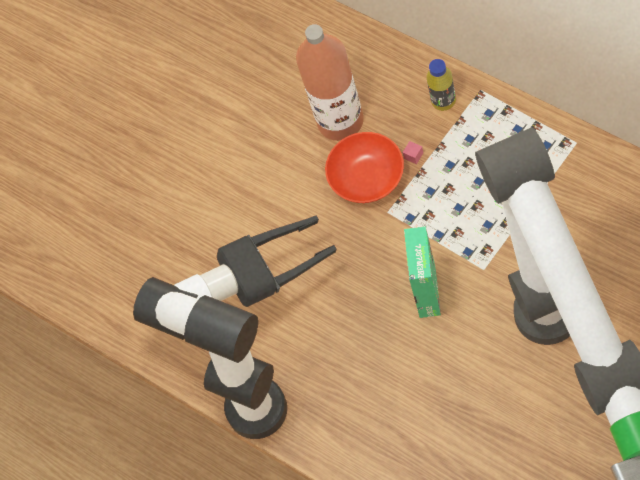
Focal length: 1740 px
Question: From this photo, how wide is the bowl at (364, 167)? I need it in feet.
Answer: 0.5 ft

Question: the box at (422, 272) broader than 0.37 ft
Yes or no?
Answer: no

Question: How far is the bowl at (364, 167) located from the sheet of paper at (460, 184)? I need it in feet.
Answer: 0.6 ft

